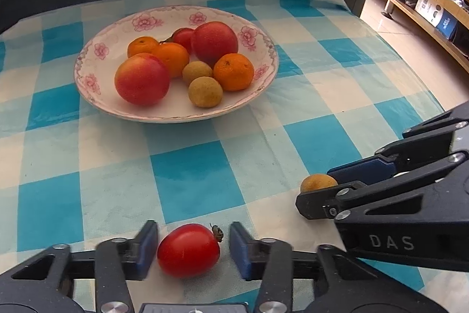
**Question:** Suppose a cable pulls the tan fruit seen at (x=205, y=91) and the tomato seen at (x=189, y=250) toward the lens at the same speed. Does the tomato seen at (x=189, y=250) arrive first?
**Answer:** yes

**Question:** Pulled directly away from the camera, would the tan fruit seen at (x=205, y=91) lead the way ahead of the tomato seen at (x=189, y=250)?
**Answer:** yes

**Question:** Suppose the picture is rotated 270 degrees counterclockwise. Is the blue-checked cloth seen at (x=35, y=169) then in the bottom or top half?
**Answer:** top

